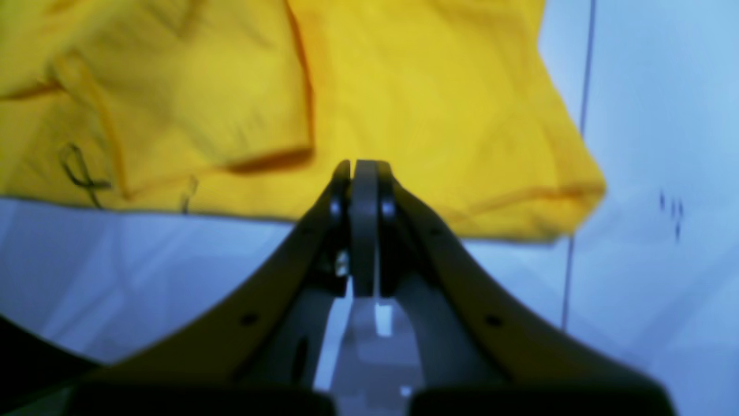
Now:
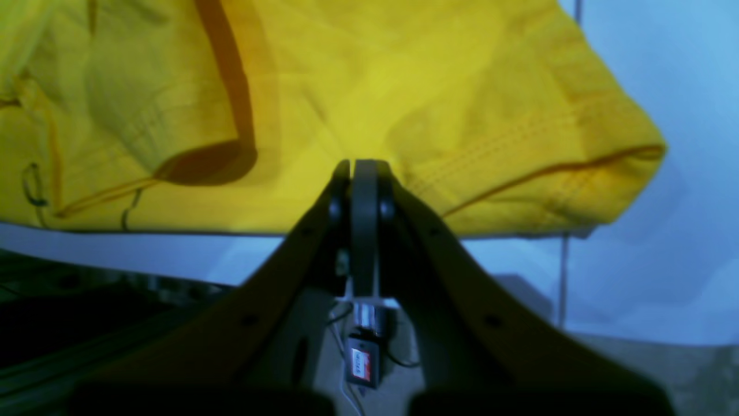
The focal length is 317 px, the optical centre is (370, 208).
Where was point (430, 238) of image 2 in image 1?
on the gripper
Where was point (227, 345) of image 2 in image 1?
on the gripper
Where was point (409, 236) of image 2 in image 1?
on the gripper
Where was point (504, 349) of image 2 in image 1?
on the gripper
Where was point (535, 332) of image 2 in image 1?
on the gripper
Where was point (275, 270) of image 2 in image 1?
on the gripper
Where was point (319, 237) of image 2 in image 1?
on the gripper
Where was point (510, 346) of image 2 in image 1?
on the gripper
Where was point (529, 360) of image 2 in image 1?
on the gripper
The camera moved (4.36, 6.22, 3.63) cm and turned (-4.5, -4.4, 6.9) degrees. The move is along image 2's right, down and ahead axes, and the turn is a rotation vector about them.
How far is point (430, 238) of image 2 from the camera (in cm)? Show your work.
Match in image 1: it moves with the camera, so can't triangulate
Depth ≈ 8.0 cm
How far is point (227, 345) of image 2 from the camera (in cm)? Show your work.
Match in image 1: it moves with the camera, so can't triangulate
Depth ≈ 5.2 cm
